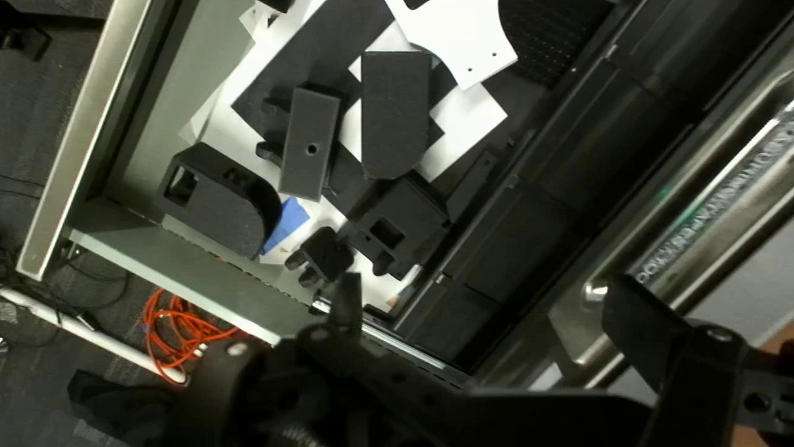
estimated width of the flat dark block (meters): 0.032
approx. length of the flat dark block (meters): 0.075
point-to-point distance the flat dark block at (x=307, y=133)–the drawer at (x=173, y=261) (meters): 0.149
